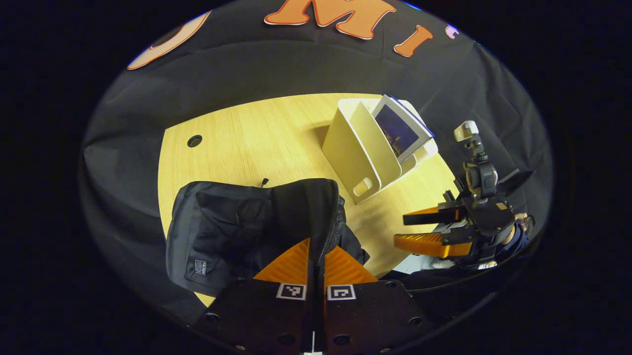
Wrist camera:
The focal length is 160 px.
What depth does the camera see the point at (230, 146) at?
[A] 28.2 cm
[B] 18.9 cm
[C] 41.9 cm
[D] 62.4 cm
[C] 41.9 cm
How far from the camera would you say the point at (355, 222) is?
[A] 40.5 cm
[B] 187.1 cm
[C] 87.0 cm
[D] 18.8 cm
[A] 40.5 cm
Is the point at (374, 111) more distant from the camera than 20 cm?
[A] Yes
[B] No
[A] Yes
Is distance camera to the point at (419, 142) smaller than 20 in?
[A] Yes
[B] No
[A] Yes
